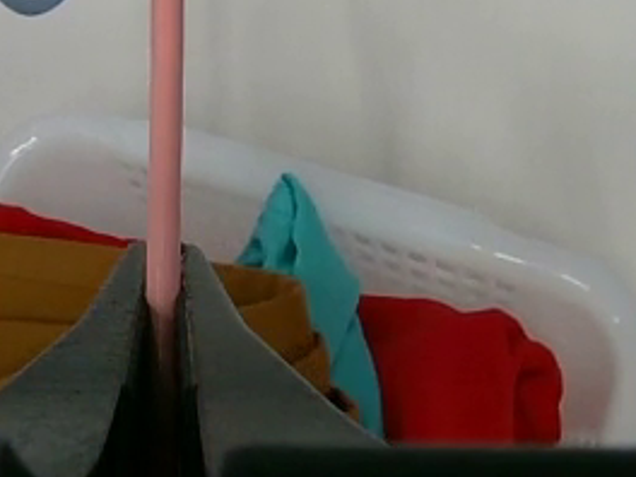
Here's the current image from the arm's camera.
- Checking: how far is the point at (502,34) from my camera right now in cm? Reply in plain English.
- The camera is 45.7 cm from the point at (502,34).
- how far away is the point at (97,237) from the point at (617,271)
Give it in cm. Reply in plain English.
- 21.7 cm
- So how far is the point at (622,119) from the point at (622,145) in cm? Reply in plain English.
- It's about 1.2 cm.
